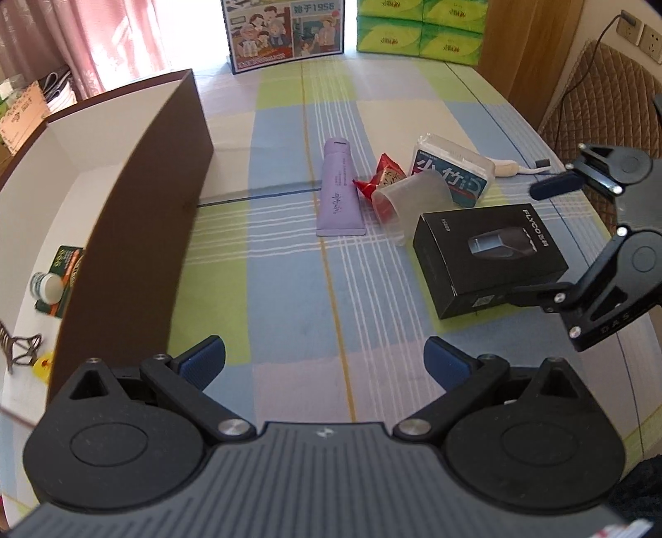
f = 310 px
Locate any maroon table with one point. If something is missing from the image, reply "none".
none

